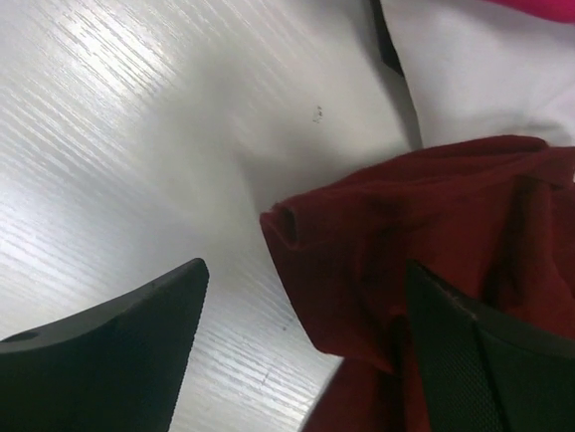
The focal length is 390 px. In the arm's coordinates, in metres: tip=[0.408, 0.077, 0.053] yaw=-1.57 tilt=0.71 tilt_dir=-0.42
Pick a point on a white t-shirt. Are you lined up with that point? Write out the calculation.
White t-shirt: pixel (497, 80)
Where the gripper would land, going straight down: (280, 240)
Gap right in the picture ≈ 0.071 m
Gap up in the picture ≈ 0.069 m
Picture right, in the arm's axes = (cos(yaw), sin(yaw)) = (cos(-1.57), sin(-1.57)) = (0.001, -1.000)
Picture up, in the arm's axes = (-sin(yaw), cos(yaw)) = (1.000, 0.001)
Move = gap right × picture right + gap up × picture up = 0.071 × (0.001, -1.000) + 0.069 × (1.000, 0.001) = (0.069, -0.071) m
New position = tip + move = (0.408, 0.077) + (0.069, -0.071) = (0.477, 0.006) m
Distance to move = √(0.069² + (-0.071)²) = 0.099 m
Lined up (within 0.02 m)? 0.099 ≥ 0.02, so no
